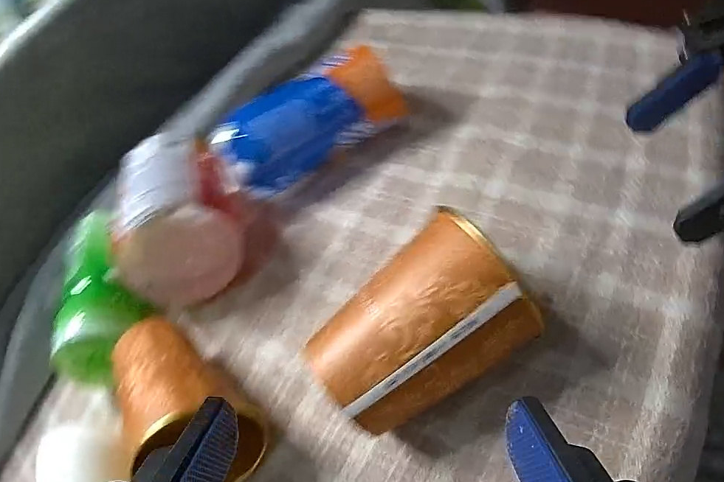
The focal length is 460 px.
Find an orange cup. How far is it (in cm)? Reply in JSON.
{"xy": [444, 311], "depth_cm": 16.7}
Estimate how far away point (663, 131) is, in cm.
25.0
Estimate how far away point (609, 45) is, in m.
0.305
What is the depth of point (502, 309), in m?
0.165
